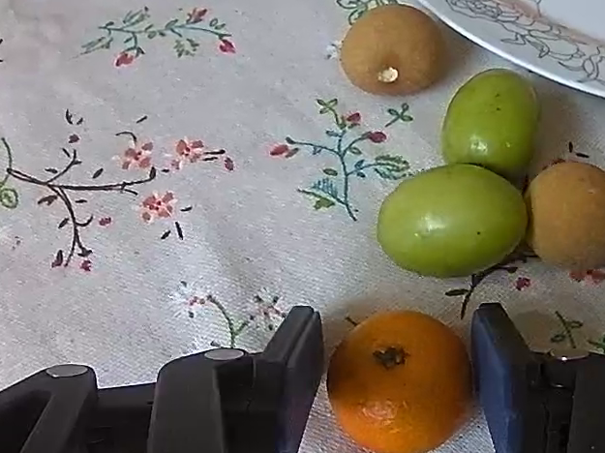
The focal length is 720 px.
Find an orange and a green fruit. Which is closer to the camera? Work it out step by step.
Orange: at (401, 387), depth ≈ 13.7 cm
Green fruit: at (449, 222), depth ≈ 17.1 cm
Depths: 13.7 < 17.1
Closer: orange
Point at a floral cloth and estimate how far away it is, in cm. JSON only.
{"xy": [73, 121], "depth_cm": 21.5}
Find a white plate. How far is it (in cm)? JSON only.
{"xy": [568, 7], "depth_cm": 24.2}
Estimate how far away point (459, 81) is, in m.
0.226
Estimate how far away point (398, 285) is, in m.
0.181
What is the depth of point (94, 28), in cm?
24.4
